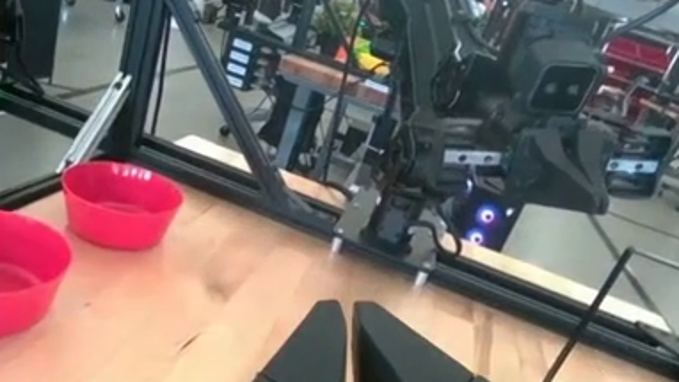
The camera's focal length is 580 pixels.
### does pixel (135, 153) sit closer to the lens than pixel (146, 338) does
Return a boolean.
false

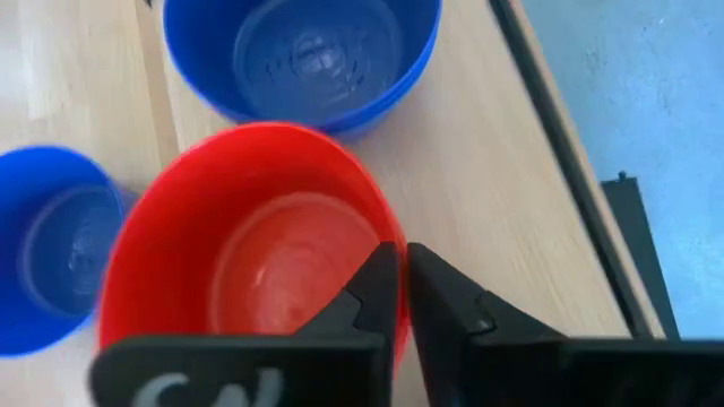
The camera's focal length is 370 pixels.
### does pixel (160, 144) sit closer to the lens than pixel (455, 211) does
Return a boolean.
false

